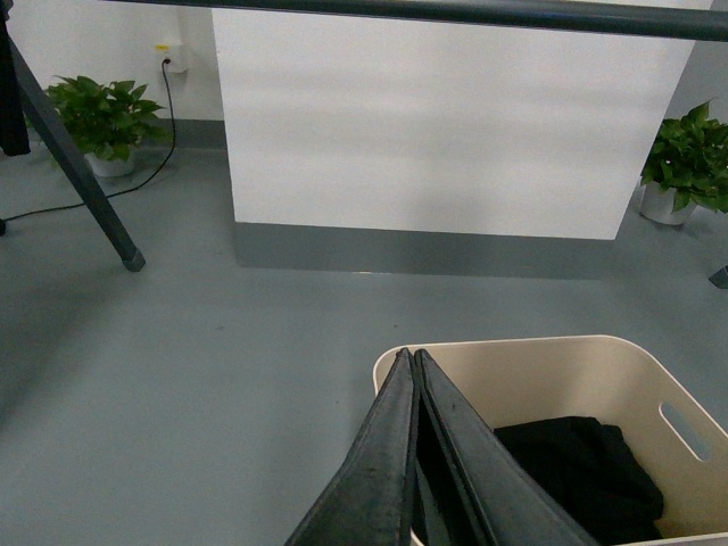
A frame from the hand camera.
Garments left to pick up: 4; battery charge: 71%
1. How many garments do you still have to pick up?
4 garments
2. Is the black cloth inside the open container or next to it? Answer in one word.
Inside
3. Checking: how far is the beige hamper located at column 546, row 352 from my camera right now? (in millimetres)
600 mm
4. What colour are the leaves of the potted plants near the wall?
The leaves are green.
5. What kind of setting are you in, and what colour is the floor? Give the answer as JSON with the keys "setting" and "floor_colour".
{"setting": "indoor room", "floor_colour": "grey"}
